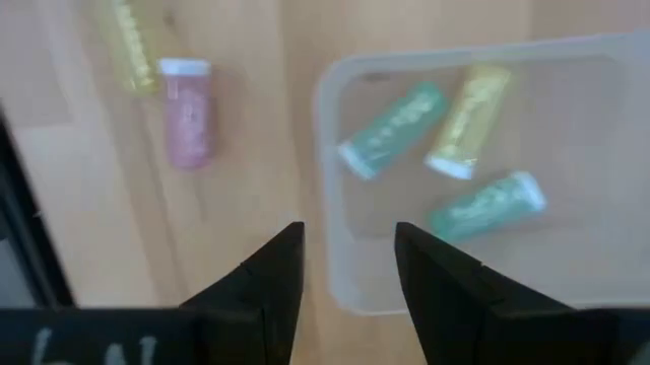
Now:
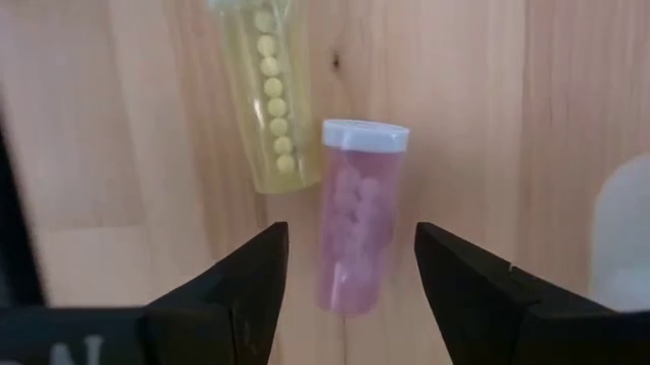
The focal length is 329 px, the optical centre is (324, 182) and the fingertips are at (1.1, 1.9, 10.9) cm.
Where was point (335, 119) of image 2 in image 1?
[168, 58]
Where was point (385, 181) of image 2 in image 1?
[199, 91]
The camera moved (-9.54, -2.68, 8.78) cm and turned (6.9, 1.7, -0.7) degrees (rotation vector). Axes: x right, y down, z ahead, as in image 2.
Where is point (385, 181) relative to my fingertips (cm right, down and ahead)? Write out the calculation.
Match in image 1: (199, 91)
Lens distortion: small
With the camera's turn undone = (199, 91) rotated by (-6.9, -1.7, 0.7) degrees = (192, 130)
Disparity in x = 192 - 385 = -193 px
Pixels from centre = 192 - 324 = -132 px
Depth = (focal length * move right - pixels from centre * move ahead) / disparity = (329 * (-9.54) - (-132) * 8.78) / (-193) = (-3138.66 - (-1158.96)) / (-193) = -1979.7 / (-193) = 10.3 cm
Right of the camera = (x - centre x) * depth / focal length = (385 - 324) * 10.3 / 329 = 1.9 cm
Down from the camera = (y - centre y) * depth / focal length = (181 - 182) * 10.3 / 329 = 0.0 cm
Offset = (right, down, depth) - fingertips = (1.9, 0.0, 10.3) - (1.1, 1.9, 10.9) = (0.8, -1.9, -0.6) cm
Between the fingers? no
